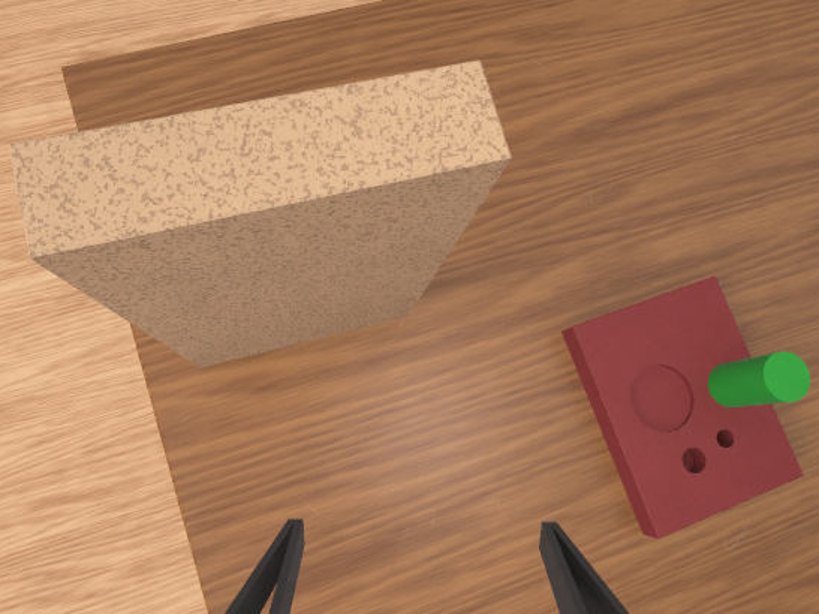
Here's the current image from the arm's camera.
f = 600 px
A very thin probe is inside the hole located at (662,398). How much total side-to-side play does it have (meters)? 0.039
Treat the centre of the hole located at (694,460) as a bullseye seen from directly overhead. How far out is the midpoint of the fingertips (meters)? 0.191
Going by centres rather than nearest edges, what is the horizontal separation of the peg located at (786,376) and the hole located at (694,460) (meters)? 0.050
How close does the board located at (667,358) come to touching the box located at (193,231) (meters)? 0.095
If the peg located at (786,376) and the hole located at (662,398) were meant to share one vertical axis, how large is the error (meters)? 0.043
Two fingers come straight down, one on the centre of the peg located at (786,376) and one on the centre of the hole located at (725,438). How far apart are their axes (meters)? 0.031
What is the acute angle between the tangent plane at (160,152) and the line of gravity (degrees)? 90
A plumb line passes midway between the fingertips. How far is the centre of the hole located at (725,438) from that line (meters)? 0.213
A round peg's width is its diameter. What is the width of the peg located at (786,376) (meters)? 0.026
